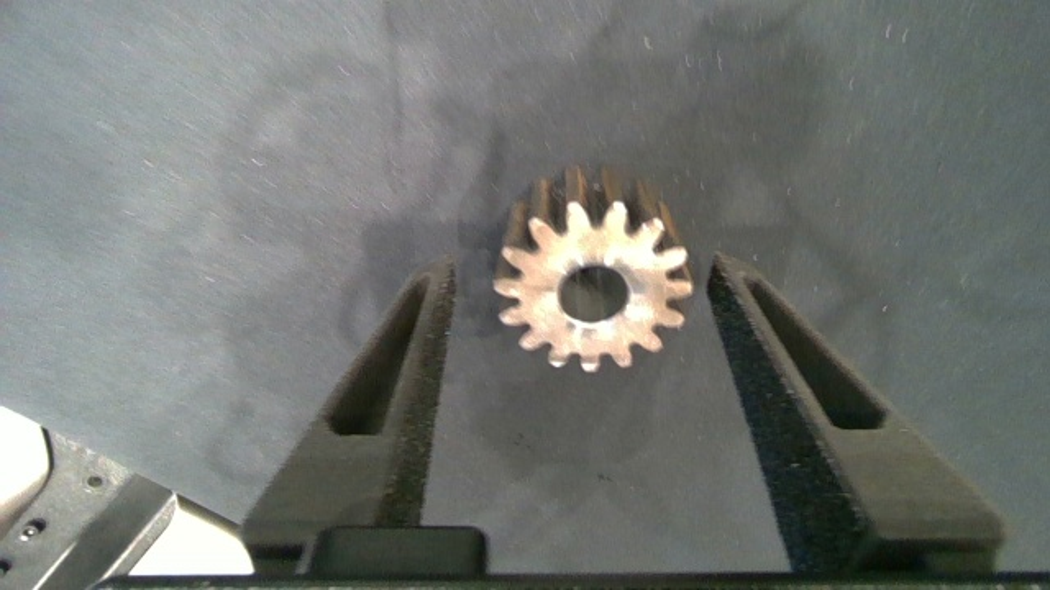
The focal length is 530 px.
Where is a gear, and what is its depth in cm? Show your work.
Position in the image: (599, 254)
Edges: (503, 246), (685, 297)
Size in pixels = sqrt((685 - 503)^2 + (297 - 246)^2) = 189 px
Real size: about 3.8 cm
Distance from the camera = focal length * real size / size in pixels = 530 * 3.8 / 189 = 10.7 cm
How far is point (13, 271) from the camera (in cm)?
14.9
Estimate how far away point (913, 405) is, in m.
0.157
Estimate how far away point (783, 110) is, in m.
0.116
